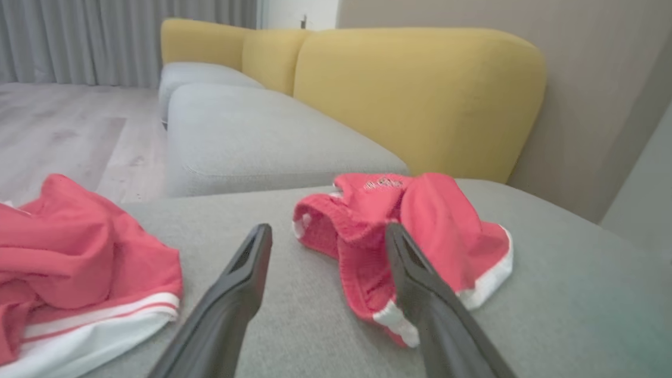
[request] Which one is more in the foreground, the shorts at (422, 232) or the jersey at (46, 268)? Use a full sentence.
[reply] Between the shorts at (422, 232) and the jersey at (46, 268), the one more in the foreground is the jersey.
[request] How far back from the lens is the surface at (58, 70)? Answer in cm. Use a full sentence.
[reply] In camera coordinates, the surface at (58, 70) has a depth of 255.6 centimetres.
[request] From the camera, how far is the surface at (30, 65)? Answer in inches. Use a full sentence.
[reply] The surface at (30, 65) appears at a camera distance of 96.3 inches.
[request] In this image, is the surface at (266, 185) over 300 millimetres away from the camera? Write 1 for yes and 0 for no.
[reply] 1
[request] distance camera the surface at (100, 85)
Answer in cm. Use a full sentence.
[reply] The surface at (100, 85) lies at roughly 274.7 centimetres from the camera.
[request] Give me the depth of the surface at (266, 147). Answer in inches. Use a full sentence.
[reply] Looking through the camera, the surface at (266, 147) is about 24.5 inches away.
